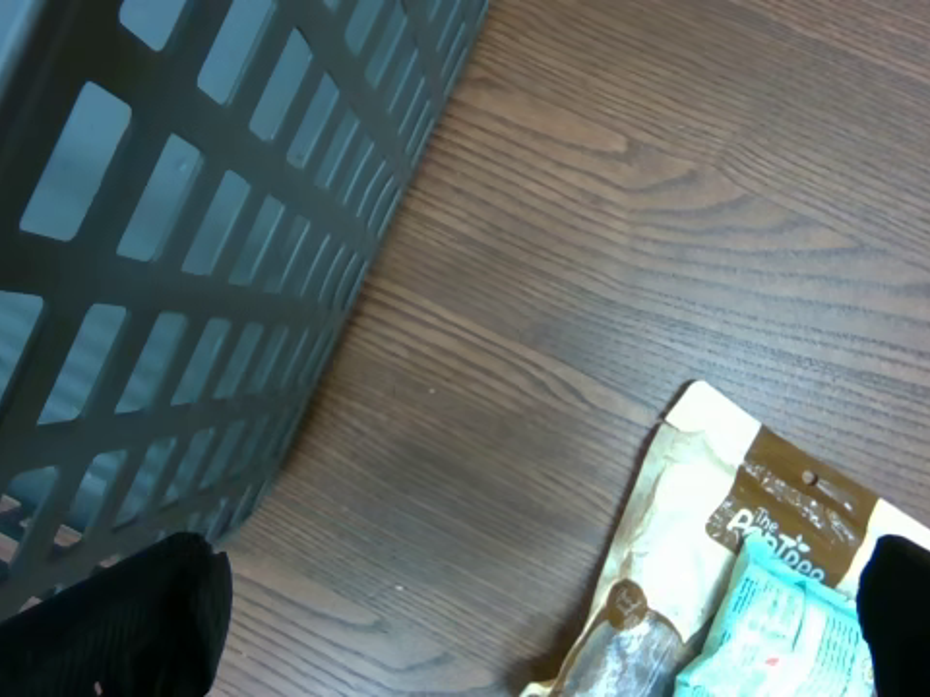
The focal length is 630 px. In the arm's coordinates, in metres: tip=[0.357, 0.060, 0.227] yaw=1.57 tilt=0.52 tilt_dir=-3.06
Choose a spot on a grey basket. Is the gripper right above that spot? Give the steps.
Grey basket: at (113, 359)
Going straight down, the gripper lands at: (540, 442)
Error right in the image ≈ -0.095 m
Error up in the image ≈ 0.033 m
Image right, in the arm's axes = (cos(yaw), sin(yaw)) = (cos(1.57), sin(1.57)) = (0.001, 1.000)
Image up, in the arm's axes = (-sin(yaw), cos(yaw)) = (-1.000, 0.001)
Move = error right × image right + error up × image up = -0.095 × (0.001, 1.000) + 0.033 × (-1.000, 0.001) = (-0.033, -0.095) m
Target = tip + move = (0.357, 0.060) + (-0.033, -0.095) = (0.324, -0.035) m
Distance to move = √((-0.033)² + (-0.095)²) = 0.101 m
Lined up (within 0.02 m)? 0.101 ≥ 0.02, so no
